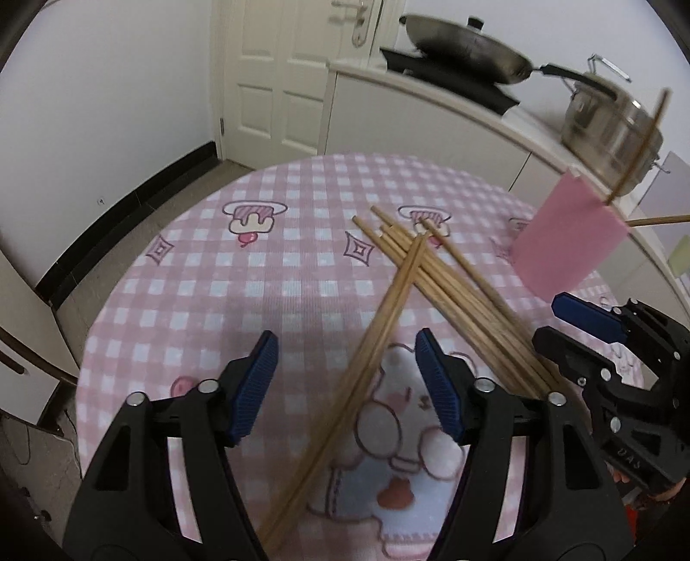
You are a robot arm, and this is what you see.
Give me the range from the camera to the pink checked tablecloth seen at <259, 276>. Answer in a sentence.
The depth of the pink checked tablecloth seen at <259, 276> is 0.169 metres.
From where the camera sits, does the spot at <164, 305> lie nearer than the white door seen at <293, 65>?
Yes
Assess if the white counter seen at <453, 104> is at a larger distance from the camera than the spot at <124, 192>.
No
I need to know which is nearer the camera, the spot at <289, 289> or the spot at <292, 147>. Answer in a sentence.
Of the spot at <289, 289> and the spot at <292, 147>, the camera is closer to the spot at <289, 289>.
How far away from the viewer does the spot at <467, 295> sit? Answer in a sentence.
From where the picture was taken, the spot at <467, 295> is about 0.183 metres away.
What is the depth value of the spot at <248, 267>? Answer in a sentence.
Relative to the camera, the spot at <248, 267> sits at a depth of 0.172 metres.
